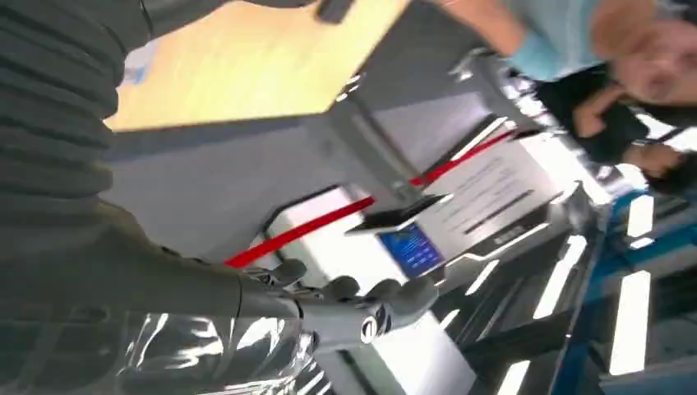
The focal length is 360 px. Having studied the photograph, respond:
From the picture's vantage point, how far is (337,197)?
4.159 meters

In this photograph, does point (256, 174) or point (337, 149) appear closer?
point (337, 149)

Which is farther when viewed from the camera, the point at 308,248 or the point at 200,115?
the point at 308,248

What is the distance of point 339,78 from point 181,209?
2.044 m

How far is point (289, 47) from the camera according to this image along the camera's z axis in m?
0.562

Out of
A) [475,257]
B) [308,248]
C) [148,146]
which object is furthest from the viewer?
[475,257]

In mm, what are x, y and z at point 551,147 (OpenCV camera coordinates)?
(3459, -889, 6023)

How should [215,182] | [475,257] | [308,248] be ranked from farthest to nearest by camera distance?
[475,257] > [308,248] > [215,182]

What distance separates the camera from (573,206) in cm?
413.0

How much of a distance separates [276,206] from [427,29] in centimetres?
211.3

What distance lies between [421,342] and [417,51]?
279.1 cm

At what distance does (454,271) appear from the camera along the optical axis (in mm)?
7562

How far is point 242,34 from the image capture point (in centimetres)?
48.3

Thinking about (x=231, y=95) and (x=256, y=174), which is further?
(x=256, y=174)

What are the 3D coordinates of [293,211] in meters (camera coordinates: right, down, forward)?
(-0.574, 0.117, 3.728)

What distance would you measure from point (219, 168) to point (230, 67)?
1842mm

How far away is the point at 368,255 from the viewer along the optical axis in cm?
378.8

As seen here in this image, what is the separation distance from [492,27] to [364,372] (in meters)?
3.509

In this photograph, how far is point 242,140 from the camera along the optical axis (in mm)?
2133

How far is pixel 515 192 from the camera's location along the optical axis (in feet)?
21.321

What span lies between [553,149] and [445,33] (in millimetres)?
4451

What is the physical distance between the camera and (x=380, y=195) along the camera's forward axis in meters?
1.606

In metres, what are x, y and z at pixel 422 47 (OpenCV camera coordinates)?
(0.531, -1.094, 2.543)
